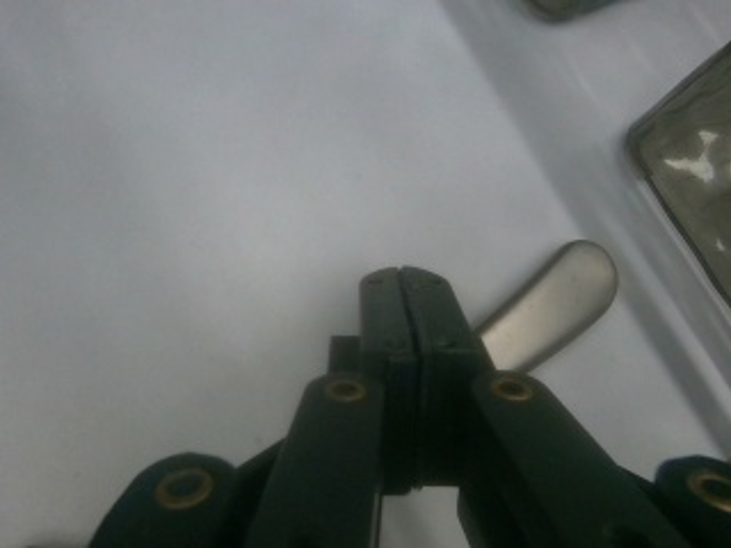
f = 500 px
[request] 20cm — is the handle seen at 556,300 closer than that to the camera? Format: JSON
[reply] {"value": true}
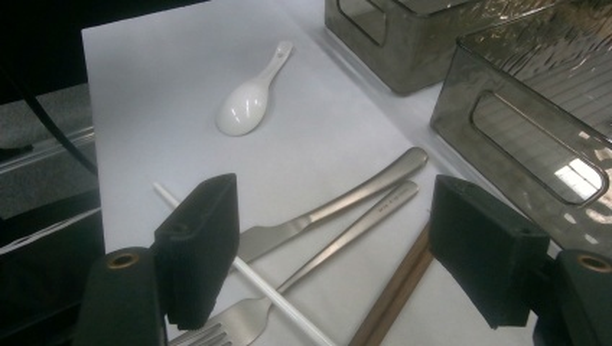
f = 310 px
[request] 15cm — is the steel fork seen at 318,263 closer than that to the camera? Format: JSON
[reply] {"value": false}
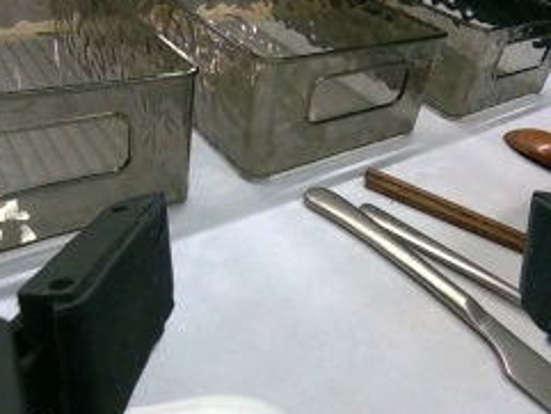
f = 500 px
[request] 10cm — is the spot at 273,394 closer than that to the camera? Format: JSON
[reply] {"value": false}
